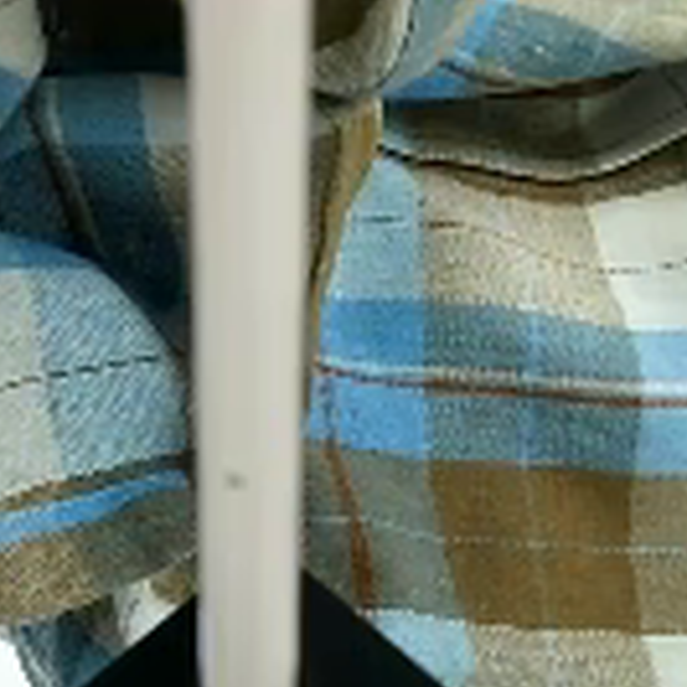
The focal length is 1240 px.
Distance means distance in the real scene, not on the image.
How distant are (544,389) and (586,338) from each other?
20 millimetres

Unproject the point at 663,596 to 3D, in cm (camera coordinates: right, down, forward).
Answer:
(9.0, 7.1, 35.4)

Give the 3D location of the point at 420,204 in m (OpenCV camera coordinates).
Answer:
(0.021, -0.039, 0.355)

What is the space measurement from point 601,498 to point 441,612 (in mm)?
57

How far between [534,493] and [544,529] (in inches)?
0.42

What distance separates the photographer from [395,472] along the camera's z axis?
1.092 feet

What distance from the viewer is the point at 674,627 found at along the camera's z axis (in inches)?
13.87

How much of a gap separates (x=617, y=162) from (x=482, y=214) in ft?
0.171

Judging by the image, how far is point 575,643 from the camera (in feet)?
1.134

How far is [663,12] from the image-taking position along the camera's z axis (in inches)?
14.03

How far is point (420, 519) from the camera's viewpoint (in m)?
0.333

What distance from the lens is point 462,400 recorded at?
1.119 feet

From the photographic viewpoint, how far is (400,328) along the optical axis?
339 mm

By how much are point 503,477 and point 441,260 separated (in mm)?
62

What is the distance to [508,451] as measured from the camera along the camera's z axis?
34.4cm

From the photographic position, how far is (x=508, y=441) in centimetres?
34.5

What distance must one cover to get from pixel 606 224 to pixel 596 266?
1.7 cm

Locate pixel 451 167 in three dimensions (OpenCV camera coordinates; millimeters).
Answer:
(31, -51, 368)
